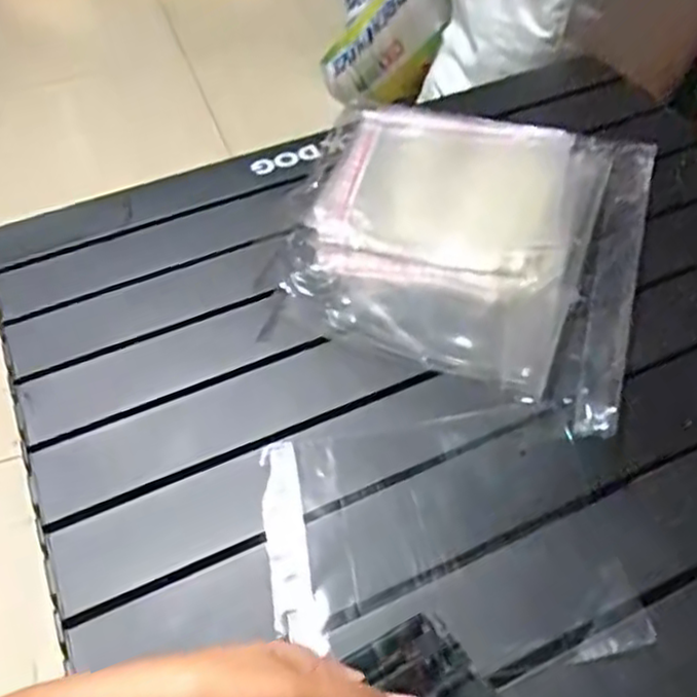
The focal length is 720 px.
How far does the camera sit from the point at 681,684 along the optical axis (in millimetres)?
330

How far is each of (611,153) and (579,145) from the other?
27 mm

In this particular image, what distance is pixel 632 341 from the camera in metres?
0.464

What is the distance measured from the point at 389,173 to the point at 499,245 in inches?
4.70

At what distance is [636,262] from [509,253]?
3.52 inches

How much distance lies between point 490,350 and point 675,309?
0.440 ft

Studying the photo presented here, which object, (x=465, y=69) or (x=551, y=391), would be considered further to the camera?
(x=465, y=69)

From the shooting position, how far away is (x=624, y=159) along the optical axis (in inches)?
22.83

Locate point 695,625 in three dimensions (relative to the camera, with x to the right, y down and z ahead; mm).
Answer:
(167, 134, 347)

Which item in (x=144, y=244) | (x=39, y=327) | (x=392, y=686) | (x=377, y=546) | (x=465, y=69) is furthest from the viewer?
(x=465, y=69)

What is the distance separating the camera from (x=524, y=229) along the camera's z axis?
51.9cm

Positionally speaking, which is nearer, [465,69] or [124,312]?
[124,312]

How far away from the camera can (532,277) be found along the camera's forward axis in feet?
1.640

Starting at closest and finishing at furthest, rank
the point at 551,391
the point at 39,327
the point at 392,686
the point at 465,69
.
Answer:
1. the point at 392,686
2. the point at 551,391
3. the point at 39,327
4. the point at 465,69

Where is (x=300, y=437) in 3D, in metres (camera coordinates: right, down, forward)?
(-0.029, 0.054, 0.433)

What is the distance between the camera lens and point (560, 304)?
19.06 inches

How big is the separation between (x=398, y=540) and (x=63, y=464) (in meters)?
0.205

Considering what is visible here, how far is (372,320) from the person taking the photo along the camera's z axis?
19.10 inches

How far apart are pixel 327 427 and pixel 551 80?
40.9 cm

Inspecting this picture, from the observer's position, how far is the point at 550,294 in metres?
0.491

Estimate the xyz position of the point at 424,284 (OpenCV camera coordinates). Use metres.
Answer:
(0.053, -0.045, 0.507)

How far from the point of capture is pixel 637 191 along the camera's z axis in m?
0.548

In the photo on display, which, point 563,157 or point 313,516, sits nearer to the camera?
point 313,516
